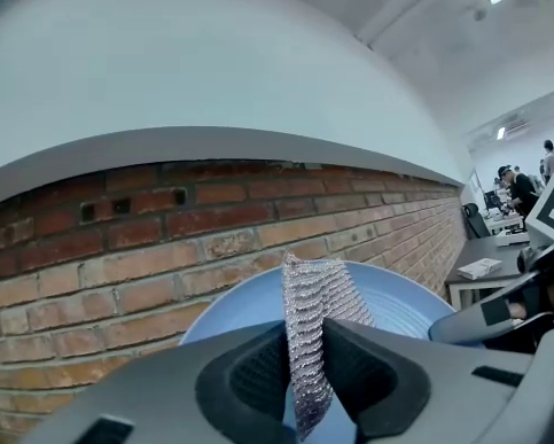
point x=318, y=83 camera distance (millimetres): 382
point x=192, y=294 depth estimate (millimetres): 296
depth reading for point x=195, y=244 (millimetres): 325
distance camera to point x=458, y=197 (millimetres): 1487
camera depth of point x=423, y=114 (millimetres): 935
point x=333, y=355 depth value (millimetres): 81
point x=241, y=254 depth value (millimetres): 353
